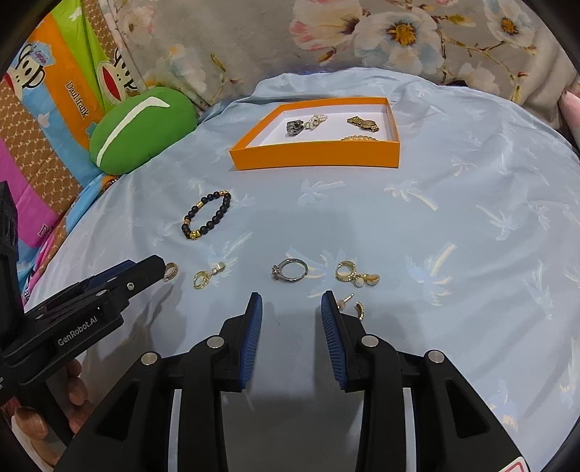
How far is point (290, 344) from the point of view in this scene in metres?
0.12

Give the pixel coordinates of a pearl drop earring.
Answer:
(357, 276)

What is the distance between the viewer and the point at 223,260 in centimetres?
18.0

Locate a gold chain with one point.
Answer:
[359,138]

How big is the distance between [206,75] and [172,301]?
2.083 ft

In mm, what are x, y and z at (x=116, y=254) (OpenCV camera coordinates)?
(-230, 13, 230)

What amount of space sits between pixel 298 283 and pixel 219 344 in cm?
8.2

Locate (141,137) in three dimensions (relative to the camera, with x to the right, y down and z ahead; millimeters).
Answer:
(-410, -293, 463)

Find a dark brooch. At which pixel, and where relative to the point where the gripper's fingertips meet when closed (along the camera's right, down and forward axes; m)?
[295,127], offset (0.005, -0.225, 0.200)

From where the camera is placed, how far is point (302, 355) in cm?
11.6

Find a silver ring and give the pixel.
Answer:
(290, 271)

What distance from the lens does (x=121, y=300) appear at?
4.22 inches

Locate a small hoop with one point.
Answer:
(361, 311)

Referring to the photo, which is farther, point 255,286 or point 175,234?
point 175,234

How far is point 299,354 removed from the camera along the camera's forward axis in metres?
0.12

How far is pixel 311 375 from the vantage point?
0.11 meters

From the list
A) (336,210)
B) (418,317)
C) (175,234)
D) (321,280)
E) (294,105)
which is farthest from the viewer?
(294,105)

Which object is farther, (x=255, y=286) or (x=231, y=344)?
(x=255, y=286)

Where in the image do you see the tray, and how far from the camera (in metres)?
(315, 158), 0.239 metres

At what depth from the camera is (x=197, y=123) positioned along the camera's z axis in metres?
0.57

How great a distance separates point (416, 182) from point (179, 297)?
242 mm

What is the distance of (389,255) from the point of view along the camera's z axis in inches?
5.80

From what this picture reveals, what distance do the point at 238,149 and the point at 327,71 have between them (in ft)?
1.27
